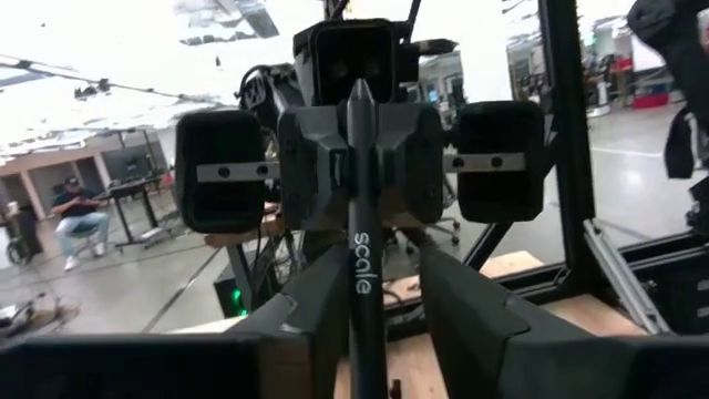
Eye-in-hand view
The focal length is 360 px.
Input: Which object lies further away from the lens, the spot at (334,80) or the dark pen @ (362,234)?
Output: The spot at (334,80) is farther.
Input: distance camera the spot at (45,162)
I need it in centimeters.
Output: 441.7 cm, roughly.
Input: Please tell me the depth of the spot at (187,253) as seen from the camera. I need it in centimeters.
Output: Around 428.8 cm.
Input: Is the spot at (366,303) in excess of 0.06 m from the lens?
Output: Yes.
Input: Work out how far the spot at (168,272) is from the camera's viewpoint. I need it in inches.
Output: Close to 147.7 in.
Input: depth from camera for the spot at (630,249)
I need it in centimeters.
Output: Looks like 55.6 cm.
